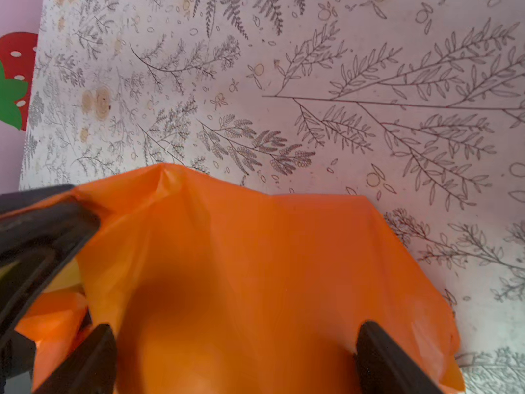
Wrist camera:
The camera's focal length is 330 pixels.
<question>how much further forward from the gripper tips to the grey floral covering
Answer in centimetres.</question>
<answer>11.3 cm.</answer>
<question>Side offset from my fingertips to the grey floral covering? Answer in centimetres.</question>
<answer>Right by 10.1 cm.</answer>
